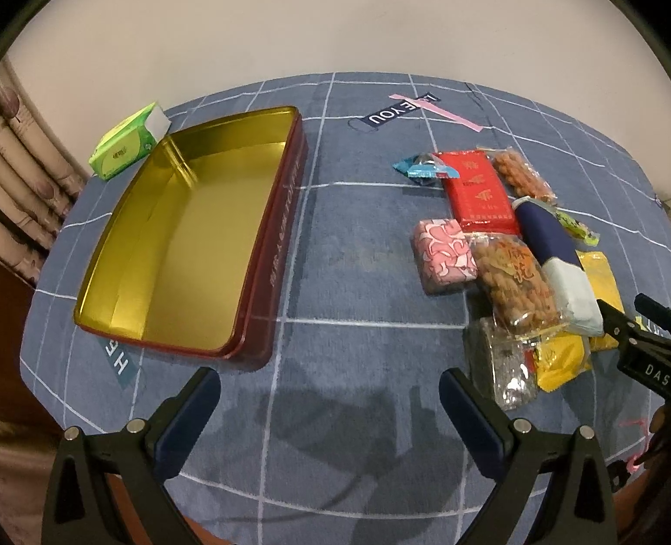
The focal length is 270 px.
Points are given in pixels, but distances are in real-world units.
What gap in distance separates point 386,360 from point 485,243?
106mm

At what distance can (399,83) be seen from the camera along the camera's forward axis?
0.331 meters

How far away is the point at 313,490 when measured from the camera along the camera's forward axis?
11.8cm

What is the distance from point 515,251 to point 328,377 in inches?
5.70

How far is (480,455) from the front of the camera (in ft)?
0.204

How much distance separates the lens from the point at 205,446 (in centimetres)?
13.5

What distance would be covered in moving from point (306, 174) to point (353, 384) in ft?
0.620

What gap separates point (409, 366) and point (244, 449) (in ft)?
0.388

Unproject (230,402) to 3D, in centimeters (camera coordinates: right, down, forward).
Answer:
(-6.9, 8.5, 15.0)

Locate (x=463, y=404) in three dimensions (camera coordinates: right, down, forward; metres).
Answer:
(0.047, 0.047, 0.079)

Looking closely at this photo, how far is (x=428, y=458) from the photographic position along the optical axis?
123mm

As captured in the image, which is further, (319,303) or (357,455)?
(319,303)

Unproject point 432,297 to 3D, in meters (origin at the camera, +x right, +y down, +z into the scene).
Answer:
(0.066, 0.016, 0.173)

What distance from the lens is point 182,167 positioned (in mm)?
274

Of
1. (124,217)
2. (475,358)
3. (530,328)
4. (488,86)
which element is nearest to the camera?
(530,328)

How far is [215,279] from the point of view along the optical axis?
0.196m

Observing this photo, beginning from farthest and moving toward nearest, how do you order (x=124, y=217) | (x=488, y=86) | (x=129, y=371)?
1. (x=488, y=86)
2. (x=124, y=217)
3. (x=129, y=371)

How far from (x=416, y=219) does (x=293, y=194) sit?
4.04 inches

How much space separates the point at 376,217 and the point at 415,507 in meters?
0.210

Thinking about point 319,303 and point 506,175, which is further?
point 506,175

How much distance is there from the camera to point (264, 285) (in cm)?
15.5

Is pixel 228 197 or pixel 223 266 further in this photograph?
pixel 228 197

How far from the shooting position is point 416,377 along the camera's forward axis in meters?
0.149
